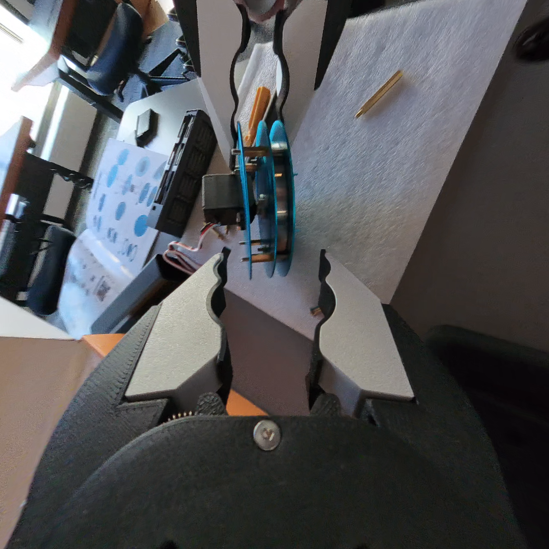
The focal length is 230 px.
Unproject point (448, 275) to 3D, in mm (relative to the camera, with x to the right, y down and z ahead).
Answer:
(125, 1, 166)

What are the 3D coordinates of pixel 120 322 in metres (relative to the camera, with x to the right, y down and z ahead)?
(-0.211, 0.067, 0.317)

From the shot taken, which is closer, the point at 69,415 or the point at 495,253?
the point at 69,415

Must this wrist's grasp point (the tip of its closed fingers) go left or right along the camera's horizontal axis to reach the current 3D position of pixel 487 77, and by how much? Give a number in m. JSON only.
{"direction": "right", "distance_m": 0.157}

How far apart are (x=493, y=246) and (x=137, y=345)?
21.3cm

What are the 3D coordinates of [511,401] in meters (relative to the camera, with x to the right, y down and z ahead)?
(0.130, 0.069, 0.126)

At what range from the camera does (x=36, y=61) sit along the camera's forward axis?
0.95 meters

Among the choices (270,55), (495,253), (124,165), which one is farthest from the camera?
(124,165)

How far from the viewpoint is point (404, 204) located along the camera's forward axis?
18.6 centimetres

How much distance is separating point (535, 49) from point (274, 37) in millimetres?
182

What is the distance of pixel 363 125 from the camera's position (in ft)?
0.70

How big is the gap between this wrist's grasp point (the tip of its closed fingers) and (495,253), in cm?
14.8

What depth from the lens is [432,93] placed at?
7.35 inches

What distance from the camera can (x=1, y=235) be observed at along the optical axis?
125.7cm

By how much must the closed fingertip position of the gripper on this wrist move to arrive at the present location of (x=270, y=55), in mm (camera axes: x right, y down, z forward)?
(-4, -268, 144)

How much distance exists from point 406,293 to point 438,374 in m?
0.12

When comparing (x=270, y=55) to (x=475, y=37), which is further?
(x=270, y=55)

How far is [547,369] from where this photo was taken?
12.3cm

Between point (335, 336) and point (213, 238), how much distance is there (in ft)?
0.83

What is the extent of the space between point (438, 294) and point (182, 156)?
0.33 meters

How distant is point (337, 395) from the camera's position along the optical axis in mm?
68

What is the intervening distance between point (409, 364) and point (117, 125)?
10.456 feet

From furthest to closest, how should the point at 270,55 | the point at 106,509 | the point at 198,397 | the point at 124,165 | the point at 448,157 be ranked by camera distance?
the point at 124,165 → the point at 270,55 → the point at 448,157 → the point at 198,397 → the point at 106,509

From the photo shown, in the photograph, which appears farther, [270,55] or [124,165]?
[124,165]

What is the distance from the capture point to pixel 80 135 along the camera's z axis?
2.48 metres

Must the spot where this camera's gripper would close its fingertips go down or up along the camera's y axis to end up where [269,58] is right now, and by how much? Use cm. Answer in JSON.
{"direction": "up", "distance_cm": 26.5}

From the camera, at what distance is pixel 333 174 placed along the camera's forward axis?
0.22m
